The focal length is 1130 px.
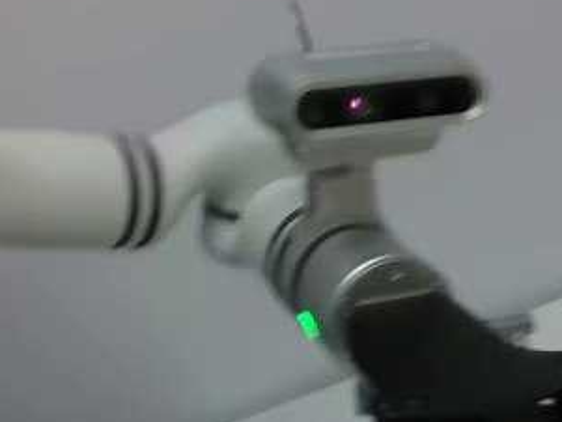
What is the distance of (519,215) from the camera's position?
2.964 ft

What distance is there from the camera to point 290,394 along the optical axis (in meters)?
0.911

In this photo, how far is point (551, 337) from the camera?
852 millimetres

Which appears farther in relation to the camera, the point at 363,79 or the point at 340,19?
the point at 340,19

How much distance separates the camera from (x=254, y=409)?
0.908 meters

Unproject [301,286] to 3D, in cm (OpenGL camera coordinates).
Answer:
(0.9, -3.5, -51.8)

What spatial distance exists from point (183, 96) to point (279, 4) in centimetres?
9.6

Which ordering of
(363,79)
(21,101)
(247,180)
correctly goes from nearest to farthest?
(363,79)
(247,180)
(21,101)

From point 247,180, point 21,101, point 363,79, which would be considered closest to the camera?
point 363,79

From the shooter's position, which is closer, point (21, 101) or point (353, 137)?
point (353, 137)

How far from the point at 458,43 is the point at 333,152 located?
1.326 feet

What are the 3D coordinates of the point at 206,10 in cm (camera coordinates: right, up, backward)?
(-5.3, 14.3, -83.3)

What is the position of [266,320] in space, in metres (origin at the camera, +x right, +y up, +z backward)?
(-0.012, -0.086, -0.893)

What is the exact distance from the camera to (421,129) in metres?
0.494

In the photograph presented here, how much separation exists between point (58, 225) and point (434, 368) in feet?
0.631

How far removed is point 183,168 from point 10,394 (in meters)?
0.385

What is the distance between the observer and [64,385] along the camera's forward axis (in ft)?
2.891

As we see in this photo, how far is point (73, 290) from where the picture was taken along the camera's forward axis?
866mm

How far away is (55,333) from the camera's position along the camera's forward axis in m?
0.871

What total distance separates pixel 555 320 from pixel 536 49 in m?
0.211

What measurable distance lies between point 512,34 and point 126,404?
41.5 cm

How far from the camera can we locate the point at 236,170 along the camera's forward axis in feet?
1.887
